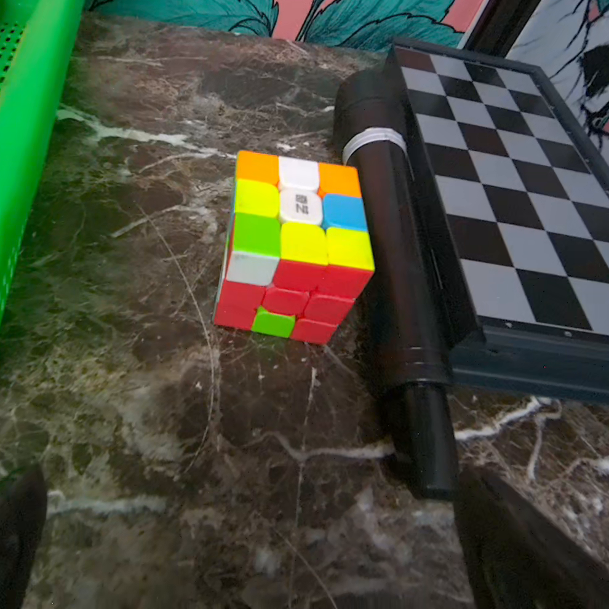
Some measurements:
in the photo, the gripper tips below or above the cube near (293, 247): Below.
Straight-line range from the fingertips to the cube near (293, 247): 8 cm.
